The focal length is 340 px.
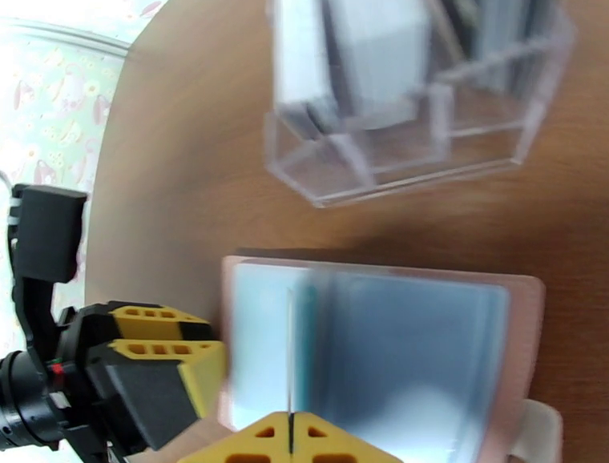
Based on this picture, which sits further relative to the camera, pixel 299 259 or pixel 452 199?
pixel 299 259

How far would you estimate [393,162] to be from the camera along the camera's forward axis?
0.435 feet

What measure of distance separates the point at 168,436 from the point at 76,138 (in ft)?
1.996

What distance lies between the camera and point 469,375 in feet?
0.316

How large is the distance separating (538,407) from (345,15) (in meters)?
0.133

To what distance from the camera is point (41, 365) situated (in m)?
0.115

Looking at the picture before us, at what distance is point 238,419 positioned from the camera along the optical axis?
0.173m

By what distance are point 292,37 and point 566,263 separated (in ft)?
0.383

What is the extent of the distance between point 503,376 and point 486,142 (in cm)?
8.2

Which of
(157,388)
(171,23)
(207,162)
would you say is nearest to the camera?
(157,388)

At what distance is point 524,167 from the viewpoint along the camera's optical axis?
0.096 m

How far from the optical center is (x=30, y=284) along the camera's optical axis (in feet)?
0.384

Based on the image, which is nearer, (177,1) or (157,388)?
(157,388)

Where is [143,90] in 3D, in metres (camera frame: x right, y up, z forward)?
(-0.207, 0.185, 0.373)

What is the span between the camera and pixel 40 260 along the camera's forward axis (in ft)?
0.372

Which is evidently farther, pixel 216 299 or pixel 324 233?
pixel 216 299

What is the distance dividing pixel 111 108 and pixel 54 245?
1.643 ft

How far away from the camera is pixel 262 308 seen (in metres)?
0.167

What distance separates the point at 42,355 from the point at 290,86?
0.166 metres

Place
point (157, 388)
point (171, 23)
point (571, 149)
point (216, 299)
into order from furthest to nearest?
point (171, 23) → point (216, 299) → point (157, 388) → point (571, 149)

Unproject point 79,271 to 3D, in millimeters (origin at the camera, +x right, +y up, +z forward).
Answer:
(-429, -70, 532)

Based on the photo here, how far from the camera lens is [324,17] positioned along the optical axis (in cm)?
9.0

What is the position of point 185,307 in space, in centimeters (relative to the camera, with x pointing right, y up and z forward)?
(-8.7, -5.4, 23.1)
